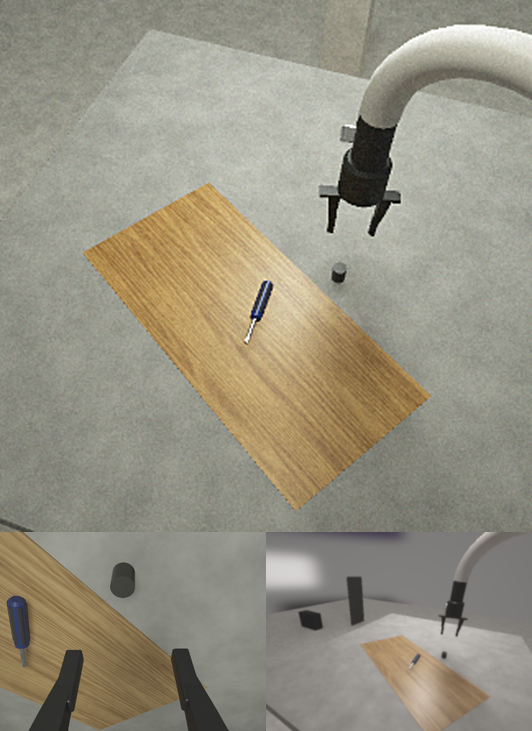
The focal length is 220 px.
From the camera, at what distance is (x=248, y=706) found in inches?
15.18

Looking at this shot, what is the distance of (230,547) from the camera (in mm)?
192

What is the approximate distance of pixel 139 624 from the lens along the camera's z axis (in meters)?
0.255

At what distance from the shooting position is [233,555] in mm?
197

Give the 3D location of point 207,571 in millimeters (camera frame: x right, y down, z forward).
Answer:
(71, -58, 208)

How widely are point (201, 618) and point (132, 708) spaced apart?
0.228 m

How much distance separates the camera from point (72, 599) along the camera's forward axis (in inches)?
9.01

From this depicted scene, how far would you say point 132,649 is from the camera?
283mm

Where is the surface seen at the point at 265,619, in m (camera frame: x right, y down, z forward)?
(0.149, -0.013, 0.248)

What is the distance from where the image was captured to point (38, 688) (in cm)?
35.0

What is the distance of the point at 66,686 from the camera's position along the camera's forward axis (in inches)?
4.08

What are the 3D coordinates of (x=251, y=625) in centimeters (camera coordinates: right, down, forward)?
(13.8, -0.7, 25.5)

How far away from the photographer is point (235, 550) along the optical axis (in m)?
0.193
